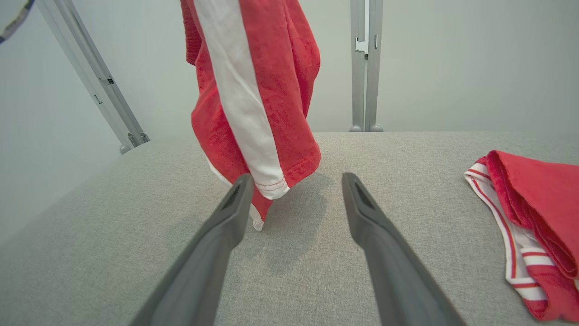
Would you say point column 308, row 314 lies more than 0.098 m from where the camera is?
Yes
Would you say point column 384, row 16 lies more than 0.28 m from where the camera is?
Yes
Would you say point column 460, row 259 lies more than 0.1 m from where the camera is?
Yes
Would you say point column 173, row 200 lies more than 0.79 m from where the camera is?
No
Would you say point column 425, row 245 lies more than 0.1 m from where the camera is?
Yes
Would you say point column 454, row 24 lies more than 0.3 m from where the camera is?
Yes
